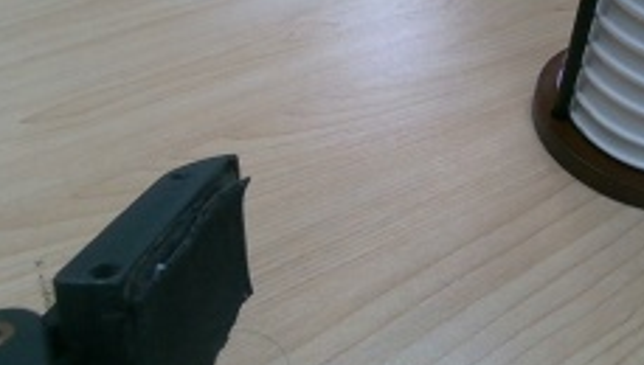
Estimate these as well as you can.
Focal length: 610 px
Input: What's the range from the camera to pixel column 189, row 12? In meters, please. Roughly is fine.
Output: Roughly 0.34 m from the viewpoint.
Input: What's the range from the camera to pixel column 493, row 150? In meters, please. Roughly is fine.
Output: Roughly 0.26 m from the viewpoint.
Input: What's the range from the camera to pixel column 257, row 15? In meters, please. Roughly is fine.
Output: Roughly 0.33 m from the viewpoint.
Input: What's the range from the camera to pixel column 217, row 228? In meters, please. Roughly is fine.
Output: Roughly 0.09 m from the viewpoint.
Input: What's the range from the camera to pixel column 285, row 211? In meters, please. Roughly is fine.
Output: Roughly 0.24 m from the viewpoint.
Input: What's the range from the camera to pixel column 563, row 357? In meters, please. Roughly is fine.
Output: Roughly 0.19 m from the viewpoint.
